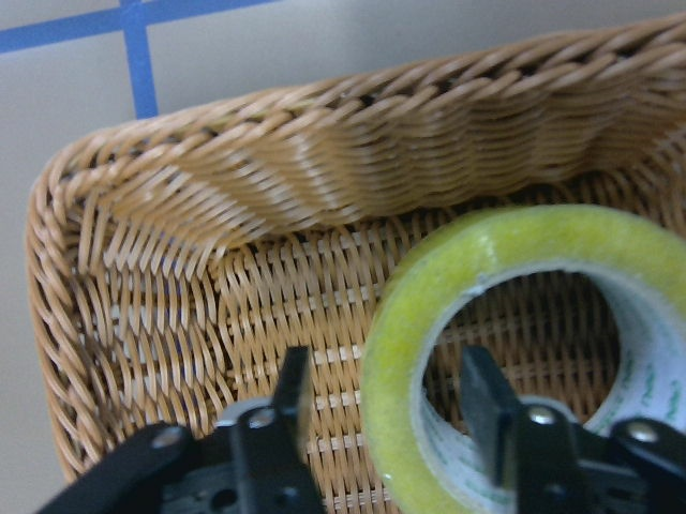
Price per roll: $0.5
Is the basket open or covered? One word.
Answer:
Open
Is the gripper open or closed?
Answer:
The gripper is open.
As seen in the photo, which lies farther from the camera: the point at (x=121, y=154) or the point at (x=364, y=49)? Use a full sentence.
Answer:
Comparing how far the point at (x=121, y=154) and the point at (x=364, y=49) are from the camera, the farther is the point at (x=364, y=49).
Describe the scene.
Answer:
A roll of yellowish clear tape lies in a woven tan basket on a pale surface marked with blue lines. Two dark gripper fingers reach in from the bottom of the view, one of them over the hole in the roll.
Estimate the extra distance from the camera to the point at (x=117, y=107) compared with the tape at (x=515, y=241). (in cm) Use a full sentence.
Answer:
The depth offset of the point at (x=117, y=107) relative to the tape at (x=515, y=241) is 7.8 cm.
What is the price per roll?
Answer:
$0.5 per roll
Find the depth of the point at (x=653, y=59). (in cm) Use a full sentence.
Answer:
Looking through the camera, the point at (x=653, y=59) is about 13.3 cm away.
